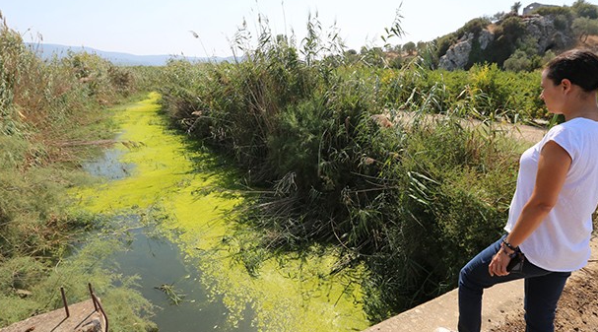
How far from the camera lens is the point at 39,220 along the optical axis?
3126 millimetres

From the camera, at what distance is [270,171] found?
482 cm

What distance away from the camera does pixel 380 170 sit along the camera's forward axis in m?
3.21

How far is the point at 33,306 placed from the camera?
2.10 m

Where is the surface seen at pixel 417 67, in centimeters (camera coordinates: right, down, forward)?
(129, -107, 365)

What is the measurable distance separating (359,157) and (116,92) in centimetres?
1216

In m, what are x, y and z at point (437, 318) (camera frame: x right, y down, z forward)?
(0.71, 0.77, 1.67)

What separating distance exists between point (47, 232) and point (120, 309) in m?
1.53

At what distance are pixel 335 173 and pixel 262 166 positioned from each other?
1.65m

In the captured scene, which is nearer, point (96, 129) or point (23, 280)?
point (23, 280)

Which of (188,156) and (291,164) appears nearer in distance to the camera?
(291,164)

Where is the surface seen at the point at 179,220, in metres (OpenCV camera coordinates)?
(-1.42, 0.65, 4.08)

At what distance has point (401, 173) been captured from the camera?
276 cm

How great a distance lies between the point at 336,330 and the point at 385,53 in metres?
3.28

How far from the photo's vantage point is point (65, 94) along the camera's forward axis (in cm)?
671

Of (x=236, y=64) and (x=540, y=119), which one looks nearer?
(x=236, y=64)

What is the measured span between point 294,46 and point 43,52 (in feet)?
15.3

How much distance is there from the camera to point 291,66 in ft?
14.7

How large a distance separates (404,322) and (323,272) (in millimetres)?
1435

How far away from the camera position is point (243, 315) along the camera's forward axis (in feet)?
8.68

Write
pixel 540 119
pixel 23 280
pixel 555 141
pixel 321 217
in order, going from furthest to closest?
pixel 540 119, pixel 321 217, pixel 23 280, pixel 555 141

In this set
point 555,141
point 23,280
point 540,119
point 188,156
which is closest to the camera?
point 555,141

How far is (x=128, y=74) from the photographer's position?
14.4m
